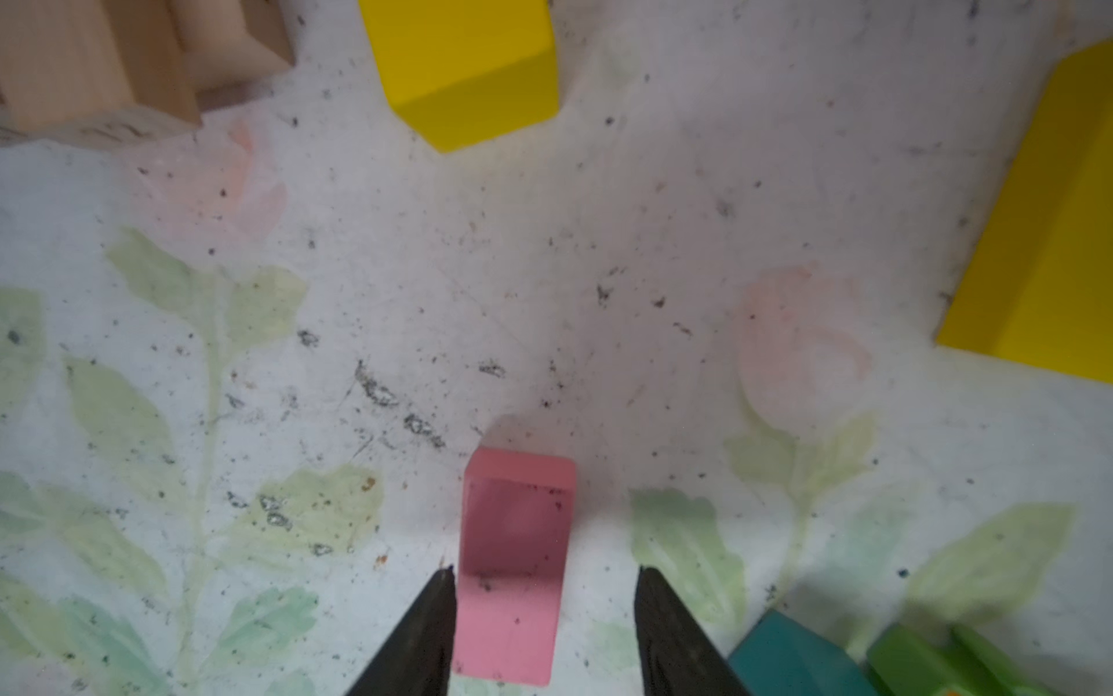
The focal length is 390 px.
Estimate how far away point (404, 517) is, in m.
0.12
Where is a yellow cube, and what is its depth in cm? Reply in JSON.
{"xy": [465, 59], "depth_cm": 6.4}
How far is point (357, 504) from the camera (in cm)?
11.7
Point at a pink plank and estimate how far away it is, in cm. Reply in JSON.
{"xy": [519, 489], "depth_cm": 9.7}
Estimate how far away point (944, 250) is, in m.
0.09
